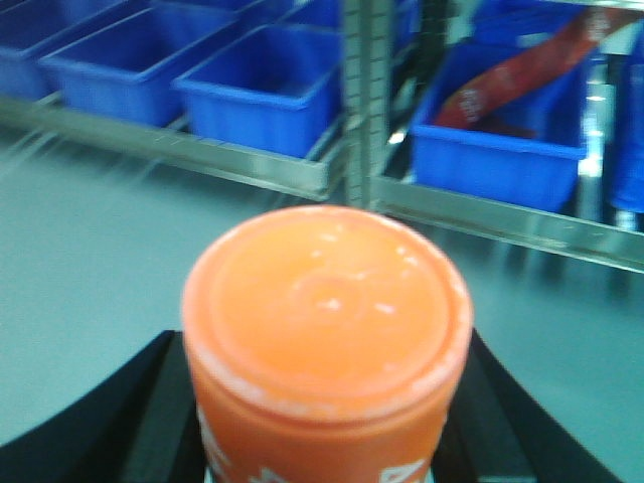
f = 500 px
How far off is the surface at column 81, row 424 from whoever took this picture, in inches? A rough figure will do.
3
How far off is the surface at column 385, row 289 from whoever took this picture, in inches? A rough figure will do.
3
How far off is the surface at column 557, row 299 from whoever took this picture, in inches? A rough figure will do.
55
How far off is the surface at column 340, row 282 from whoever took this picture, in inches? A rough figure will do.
3
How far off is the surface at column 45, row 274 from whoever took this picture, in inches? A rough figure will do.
54
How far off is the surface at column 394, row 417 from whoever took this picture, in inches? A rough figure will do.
3
